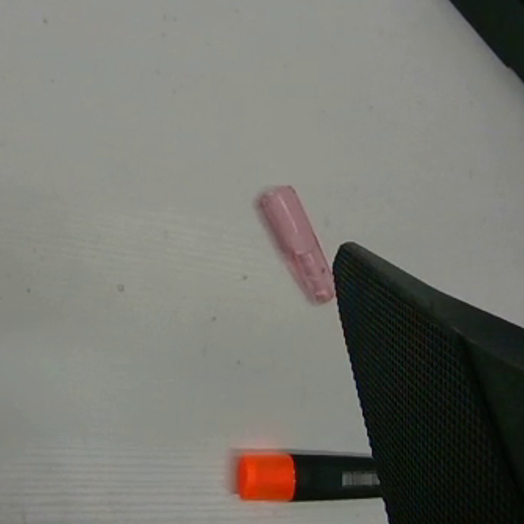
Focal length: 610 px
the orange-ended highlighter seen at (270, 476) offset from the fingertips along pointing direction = 3.5 cm
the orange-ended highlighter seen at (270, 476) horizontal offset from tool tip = 6.4 cm right
